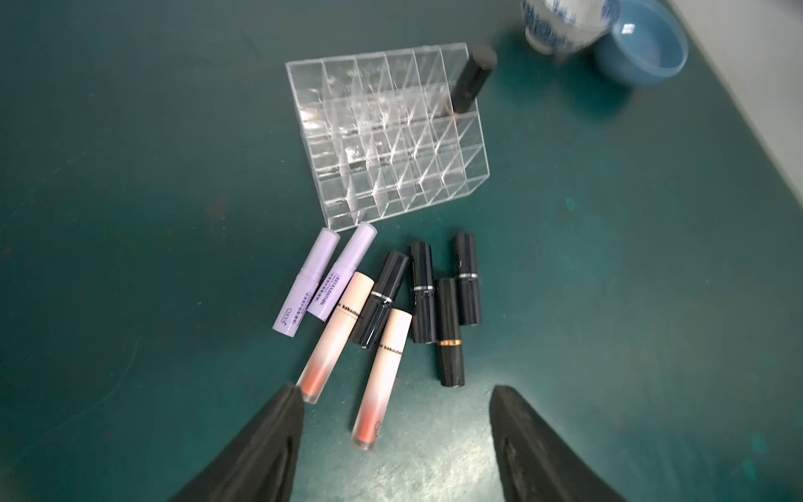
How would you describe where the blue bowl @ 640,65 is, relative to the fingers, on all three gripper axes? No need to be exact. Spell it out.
right by twenty-eight centimetres, up by eleven centimetres and forward by thirty-one centimetres
